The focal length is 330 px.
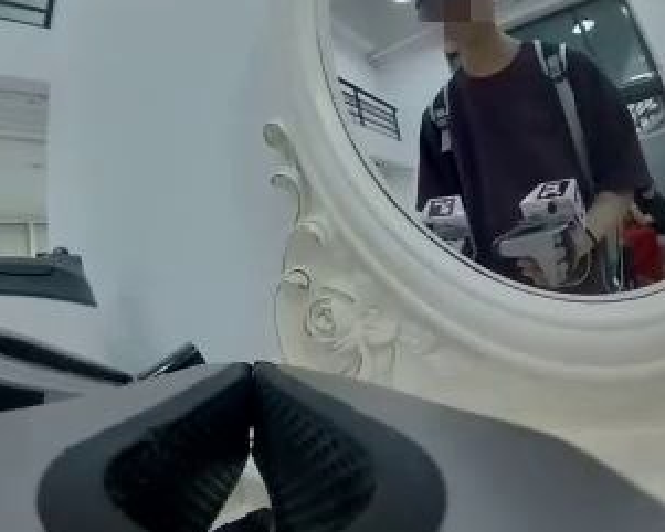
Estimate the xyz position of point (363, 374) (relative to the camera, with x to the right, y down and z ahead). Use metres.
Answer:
(0.033, 0.109, 0.346)

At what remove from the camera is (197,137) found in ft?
1.722

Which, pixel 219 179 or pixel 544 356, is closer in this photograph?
pixel 544 356

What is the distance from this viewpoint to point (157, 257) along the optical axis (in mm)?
657

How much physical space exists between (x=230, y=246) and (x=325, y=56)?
12.20 inches

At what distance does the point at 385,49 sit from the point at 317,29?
0.291 feet

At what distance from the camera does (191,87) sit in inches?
20.48

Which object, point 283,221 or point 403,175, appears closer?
point 403,175

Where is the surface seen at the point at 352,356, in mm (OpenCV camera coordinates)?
(21, 93, 352)

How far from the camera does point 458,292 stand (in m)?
0.273

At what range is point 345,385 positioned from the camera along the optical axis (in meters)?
0.102

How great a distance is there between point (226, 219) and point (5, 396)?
0.433 metres

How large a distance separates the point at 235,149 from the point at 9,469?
19.29 inches

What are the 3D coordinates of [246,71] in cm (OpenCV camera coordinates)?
(-11.9, -28.8, 43.0)

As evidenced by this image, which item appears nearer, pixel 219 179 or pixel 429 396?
pixel 429 396

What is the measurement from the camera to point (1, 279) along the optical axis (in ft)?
1.213

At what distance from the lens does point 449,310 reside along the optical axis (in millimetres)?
279

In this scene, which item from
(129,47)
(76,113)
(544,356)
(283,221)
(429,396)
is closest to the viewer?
(544,356)

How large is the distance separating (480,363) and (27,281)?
2.054ft

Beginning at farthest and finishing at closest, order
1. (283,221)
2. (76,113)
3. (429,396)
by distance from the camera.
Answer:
1. (76,113)
2. (283,221)
3. (429,396)

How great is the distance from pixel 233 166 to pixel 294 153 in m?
0.173

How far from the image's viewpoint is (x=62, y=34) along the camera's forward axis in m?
1.231

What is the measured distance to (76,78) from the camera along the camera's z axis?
101.7cm
